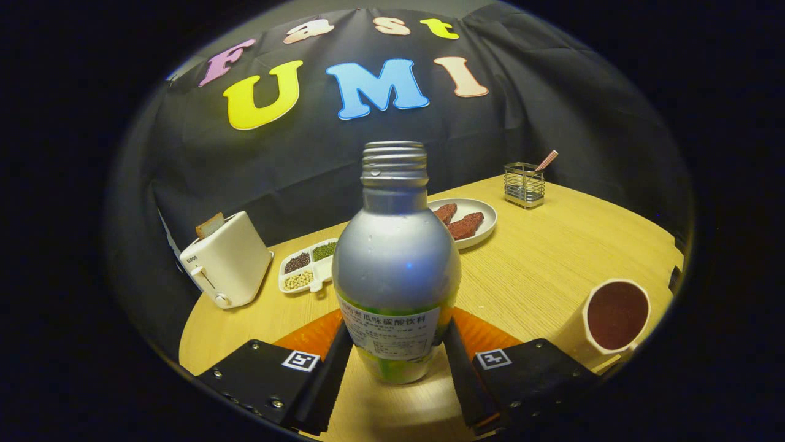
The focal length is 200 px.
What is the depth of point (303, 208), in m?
0.581
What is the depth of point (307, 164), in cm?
54.0
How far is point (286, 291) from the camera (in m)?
0.279
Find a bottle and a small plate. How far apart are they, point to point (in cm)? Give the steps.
Bottle: pixel (396, 259), depth ≈ 7.5 cm
Small plate: pixel (470, 206), depth ≈ 43.5 cm
Difference in the image plane ≈ 17.8 cm
Depth difference = 43.5 − 7.5 = 36.0 cm
Total distance = √(difference in the image plane² + depth difference²) = √(17.8² + 36.0²) = 40.2 cm
